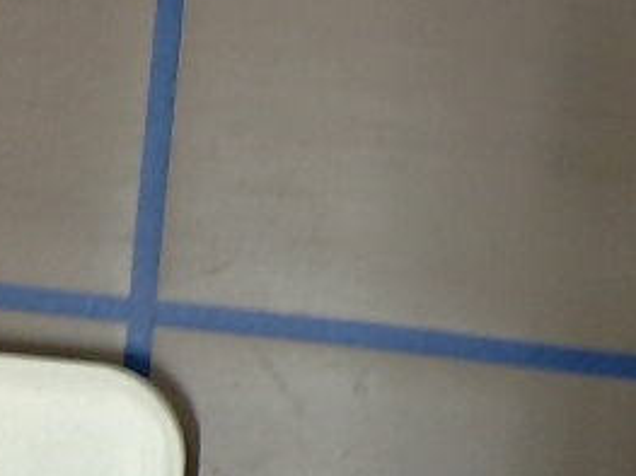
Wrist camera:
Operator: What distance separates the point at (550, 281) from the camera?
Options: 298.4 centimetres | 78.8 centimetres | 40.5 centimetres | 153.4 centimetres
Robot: 40.5 centimetres
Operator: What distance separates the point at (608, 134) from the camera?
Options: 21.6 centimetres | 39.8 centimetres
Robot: 39.8 centimetres
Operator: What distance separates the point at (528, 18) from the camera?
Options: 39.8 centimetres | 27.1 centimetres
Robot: 39.8 centimetres
